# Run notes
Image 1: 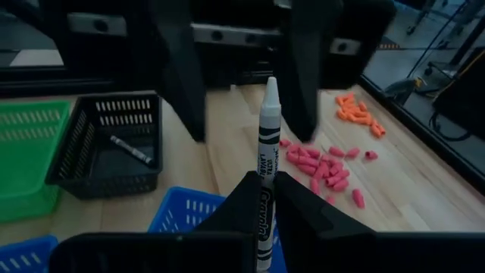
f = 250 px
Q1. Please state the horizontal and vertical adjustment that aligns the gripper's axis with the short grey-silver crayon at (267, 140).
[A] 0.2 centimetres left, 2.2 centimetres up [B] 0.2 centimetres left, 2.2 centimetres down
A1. [A] 0.2 centimetres left, 2.2 centimetres up

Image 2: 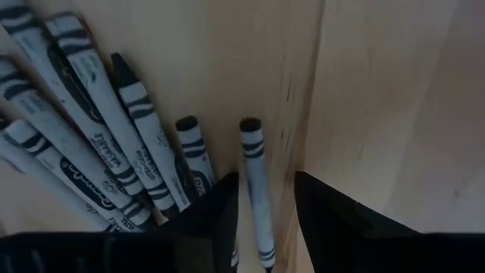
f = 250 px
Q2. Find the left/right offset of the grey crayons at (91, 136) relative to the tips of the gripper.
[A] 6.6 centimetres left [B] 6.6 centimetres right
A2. [A] 6.6 centimetres left

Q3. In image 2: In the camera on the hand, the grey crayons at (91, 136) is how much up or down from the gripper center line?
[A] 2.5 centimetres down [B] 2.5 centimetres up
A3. [B] 2.5 centimetres up

